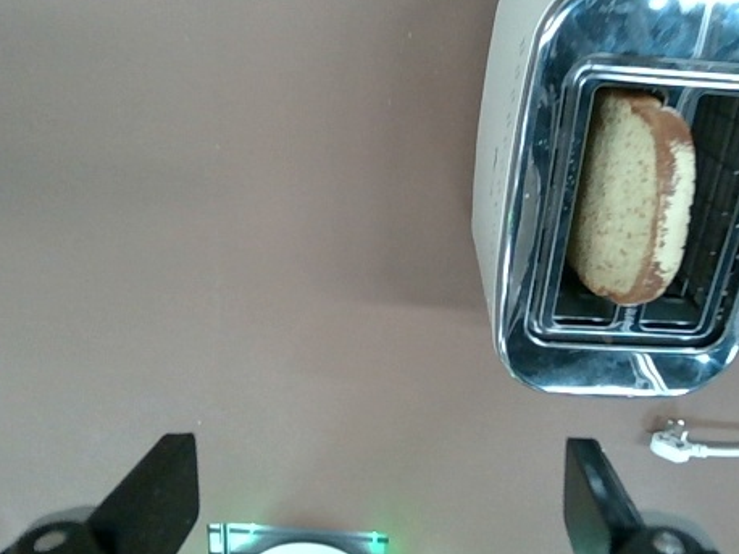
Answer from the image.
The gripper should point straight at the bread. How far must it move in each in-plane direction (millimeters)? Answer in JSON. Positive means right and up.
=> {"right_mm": 111, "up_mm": 44}
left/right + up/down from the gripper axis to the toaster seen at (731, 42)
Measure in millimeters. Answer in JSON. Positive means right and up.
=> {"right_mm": 156, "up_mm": 129}
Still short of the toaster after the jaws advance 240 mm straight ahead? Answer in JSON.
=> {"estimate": false}
